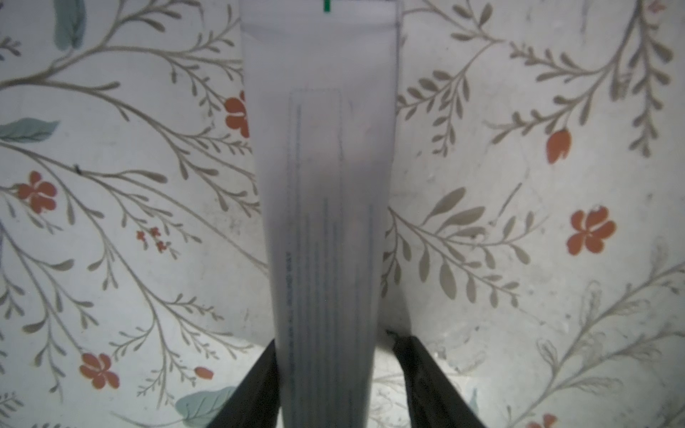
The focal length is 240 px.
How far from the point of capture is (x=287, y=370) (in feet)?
0.276

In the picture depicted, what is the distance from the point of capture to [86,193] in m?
0.094

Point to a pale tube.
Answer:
(325, 186)

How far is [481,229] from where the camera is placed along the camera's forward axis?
0.087m

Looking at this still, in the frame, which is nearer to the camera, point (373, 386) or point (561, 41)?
point (561, 41)

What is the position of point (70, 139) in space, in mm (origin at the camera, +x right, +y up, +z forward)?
(-103, 26, 90)

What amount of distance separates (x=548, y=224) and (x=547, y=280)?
0.79 inches

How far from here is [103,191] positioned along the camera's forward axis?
9.3 centimetres

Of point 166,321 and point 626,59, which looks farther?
point 166,321

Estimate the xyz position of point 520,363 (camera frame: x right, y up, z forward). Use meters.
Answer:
(0.070, -0.055, 0.095)

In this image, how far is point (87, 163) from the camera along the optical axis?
9.1 centimetres

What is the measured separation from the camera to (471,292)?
0.299 feet

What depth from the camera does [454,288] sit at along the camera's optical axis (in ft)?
0.299

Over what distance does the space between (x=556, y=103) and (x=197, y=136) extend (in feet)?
0.404

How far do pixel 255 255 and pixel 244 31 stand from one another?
0.240ft

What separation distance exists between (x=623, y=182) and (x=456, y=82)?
2.57 inches

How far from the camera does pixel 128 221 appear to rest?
0.310ft
